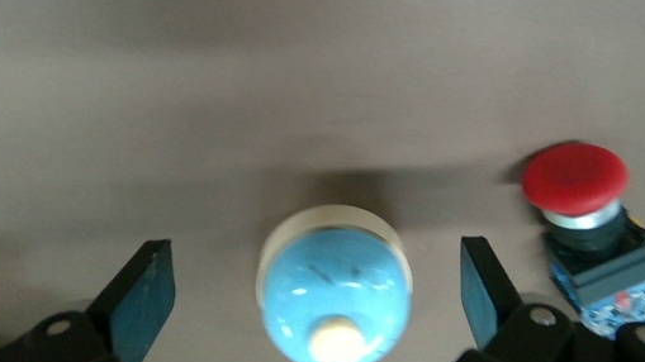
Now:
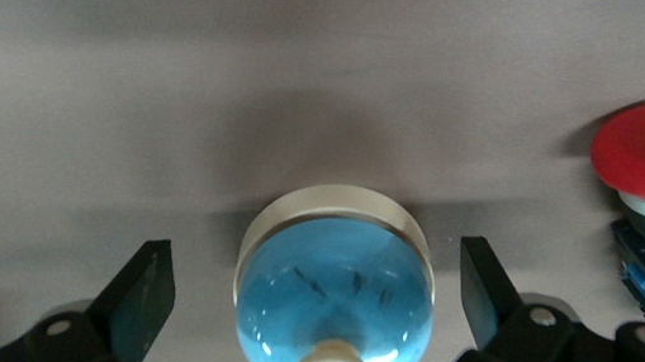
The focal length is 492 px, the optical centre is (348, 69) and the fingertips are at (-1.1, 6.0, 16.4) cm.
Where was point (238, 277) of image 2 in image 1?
[263, 273]
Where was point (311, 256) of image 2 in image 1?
[321, 257]
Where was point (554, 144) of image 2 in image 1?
[497, 175]
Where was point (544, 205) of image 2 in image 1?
[490, 220]
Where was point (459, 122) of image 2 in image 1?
[428, 158]
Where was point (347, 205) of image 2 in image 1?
[347, 220]
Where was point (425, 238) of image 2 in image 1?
[403, 246]
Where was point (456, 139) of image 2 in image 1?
[426, 171]
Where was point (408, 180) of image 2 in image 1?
[390, 201]
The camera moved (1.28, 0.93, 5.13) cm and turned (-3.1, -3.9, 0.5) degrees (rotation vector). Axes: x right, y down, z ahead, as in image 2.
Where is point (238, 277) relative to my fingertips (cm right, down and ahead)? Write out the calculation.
Same point in image 1: (263, 273)
Lens distortion: small
Corrected for the turn = (263, 273) rotated by (3.1, 3.9, -0.5) degrees = (300, 241)
Disparity in x = 300 - 238 = 62 px
Pixels from centre = 300 - 348 = -48 px
Depth = (focal length * move right - pixels from centre * move ahead) / disparity = (492 * 1.28 - (-48) * 5.13) / 62 = (629.76 - (-246.24)) / 62 = 876 / 62 = 14.1 cm
Right of the camera = (x - centre x) * depth / focal length = (238 - 348) * 14.1 / 492 = -3.2 cm
Down from the camera = (y - centre y) * depth / focal length = (277 - 69) * 14.1 / 492 = 6.0 cm
From the fingertips = (right, down, depth) - fingertips = (-3.2, 6.0, 14.1) - (-1.1, 6.0, 16.4) = (-2.1, 0.0, -2.3) cm
Between the fingers? maybe
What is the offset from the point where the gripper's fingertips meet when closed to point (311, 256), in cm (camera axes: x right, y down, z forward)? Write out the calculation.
Same point in image 1: (321, 257)
Lens distortion: small
Corrected for the turn = (321, 257) rotated by (3.1, 3.9, -0.5) degrees = (356, 227)
Disparity in x = 356 - 311 = 45 px
Pixels from centre = 356 - 348 = 8 px
Depth = (focal length * move right - pixels from centre * move ahead) / disparity = (492 * 1.28 - 8 * 5.13) / 45 = (629.76 - 41.04) / 45 = 588.72 / 45 = 13.1 cm
Right of the camera = (x - centre x) * depth / focal length = (311 - 348) * 13.1 / 492 = -1.0 cm
Down from the camera = (y - centre y) * depth / focal length = (256 - 69) * 13.1 / 492 = 5.0 cm
From the fingertips = (right, down, depth) - fingertips = (-1.0, 5.0, 13.1) - (-1.1, 6.0, 16.4) = (0.1, -1.0, -3.3) cm
Between the fingers? maybe
